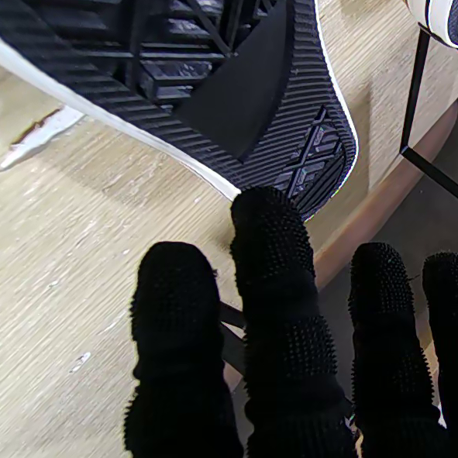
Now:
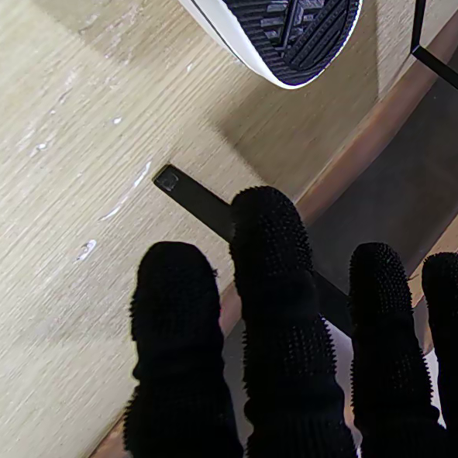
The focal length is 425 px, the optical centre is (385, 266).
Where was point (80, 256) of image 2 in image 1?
[73, 368]
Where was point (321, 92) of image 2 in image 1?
hidden
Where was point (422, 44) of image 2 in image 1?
[410, 145]
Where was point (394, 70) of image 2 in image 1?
[384, 168]
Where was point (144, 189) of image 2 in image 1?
hidden
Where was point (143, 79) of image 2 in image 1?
[155, 214]
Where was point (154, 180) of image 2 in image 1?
hidden
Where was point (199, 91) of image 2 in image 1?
[204, 215]
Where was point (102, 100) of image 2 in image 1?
[115, 237]
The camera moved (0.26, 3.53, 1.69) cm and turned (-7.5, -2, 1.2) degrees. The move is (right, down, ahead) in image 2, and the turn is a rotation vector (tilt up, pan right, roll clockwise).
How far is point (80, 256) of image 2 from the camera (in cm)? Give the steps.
Same point in image 1: (73, 368)
Lens distortion: small
With the camera's turn undone = (73, 368) rotated by (7.5, 2, -1.2) degrees = (104, 315)
Parallax in y = 315 - 256 = 59 px
Pixels from centre = 315 - 266 = 49 px
Depth = (focal length * move down - pixels from centre * move ahead) / parallax = (425 * 3.53 - 49 * 1.69) / 59 = (1500.25 - 82.81) / 59 = 1417.44 / 59 = 24.0 cm
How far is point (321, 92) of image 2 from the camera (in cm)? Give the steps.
Same point in image 1: hidden, so can't triangulate
Depth by eye: about 35.9 cm
